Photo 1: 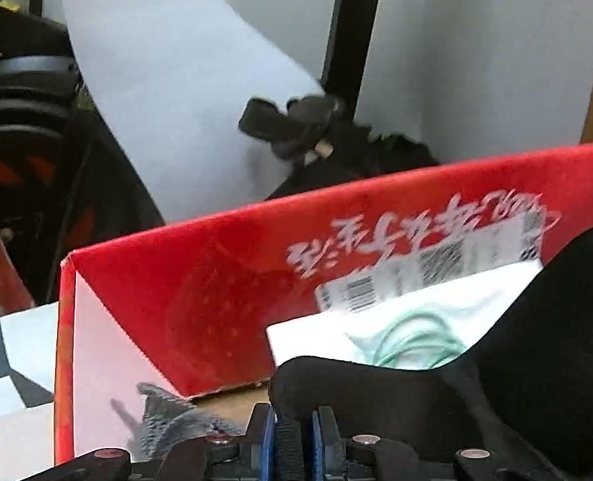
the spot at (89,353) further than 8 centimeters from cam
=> yes
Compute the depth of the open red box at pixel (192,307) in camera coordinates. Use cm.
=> around 22.5 centimeters
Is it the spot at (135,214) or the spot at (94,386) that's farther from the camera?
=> the spot at (135,214)
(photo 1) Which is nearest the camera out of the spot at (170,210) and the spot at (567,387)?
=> the spot at (567,387)
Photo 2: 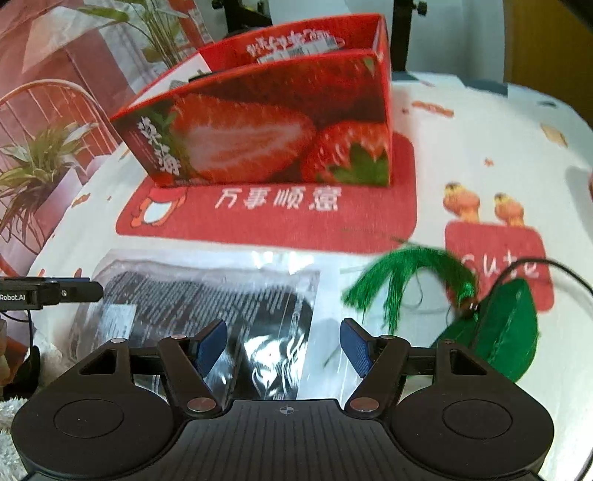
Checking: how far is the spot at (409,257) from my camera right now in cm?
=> around 19.2 centimeters
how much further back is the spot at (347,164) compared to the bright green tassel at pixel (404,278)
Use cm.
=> around 4.5 centimeters
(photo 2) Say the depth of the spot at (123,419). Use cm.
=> around 4.5 centimeters
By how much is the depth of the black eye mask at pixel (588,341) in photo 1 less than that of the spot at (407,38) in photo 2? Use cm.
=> 42.9 centimeters
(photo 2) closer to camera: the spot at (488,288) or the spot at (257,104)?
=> the spot at (488,288)
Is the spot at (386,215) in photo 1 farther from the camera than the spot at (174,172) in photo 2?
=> no
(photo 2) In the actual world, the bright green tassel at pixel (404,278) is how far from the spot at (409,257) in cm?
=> around 1.7 centimeters
